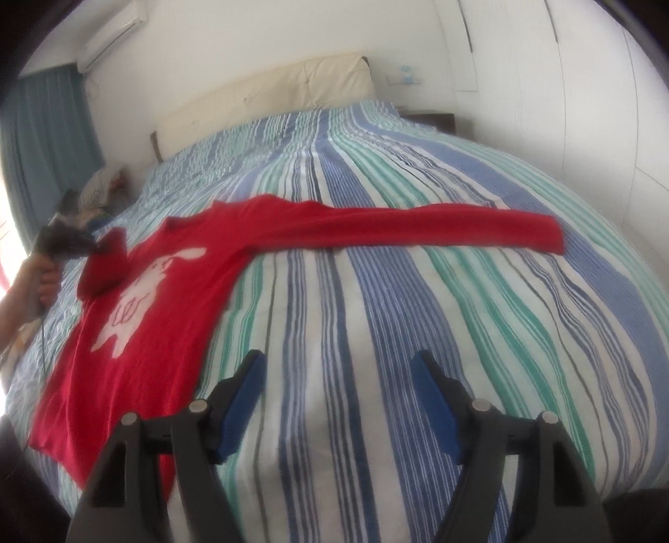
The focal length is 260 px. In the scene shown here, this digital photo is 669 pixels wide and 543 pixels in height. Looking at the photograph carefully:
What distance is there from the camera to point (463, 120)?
1.412m

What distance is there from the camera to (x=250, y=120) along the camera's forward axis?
1347mm

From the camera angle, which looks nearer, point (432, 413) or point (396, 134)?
point (432, 413)

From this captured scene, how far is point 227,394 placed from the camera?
0.080 m

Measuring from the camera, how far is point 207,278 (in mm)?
255

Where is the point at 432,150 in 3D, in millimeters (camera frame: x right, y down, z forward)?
(182, -264, 420)

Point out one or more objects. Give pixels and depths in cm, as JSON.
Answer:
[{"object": "bed", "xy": [376, 318], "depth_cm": 18.1}, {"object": "red sweater", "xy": [167, 318], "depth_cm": 22.4}, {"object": "cream headboard", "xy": [268, 96], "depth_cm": 127.2}]

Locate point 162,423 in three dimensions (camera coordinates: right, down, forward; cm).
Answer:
(-6.0, 4.6, 6.4)

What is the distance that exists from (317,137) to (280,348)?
1.077m

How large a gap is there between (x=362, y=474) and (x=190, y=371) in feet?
0.465

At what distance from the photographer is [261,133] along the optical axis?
1243 millimetres

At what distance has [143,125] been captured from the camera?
136.1cm

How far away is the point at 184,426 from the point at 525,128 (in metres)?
1.511

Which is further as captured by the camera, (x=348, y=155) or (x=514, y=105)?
(x=514, y=105)

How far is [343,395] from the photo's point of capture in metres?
0.142

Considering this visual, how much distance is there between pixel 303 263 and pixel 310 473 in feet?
0.619

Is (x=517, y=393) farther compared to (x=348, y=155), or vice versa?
(x=348, y=155)

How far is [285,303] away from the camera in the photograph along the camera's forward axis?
0.214 metres
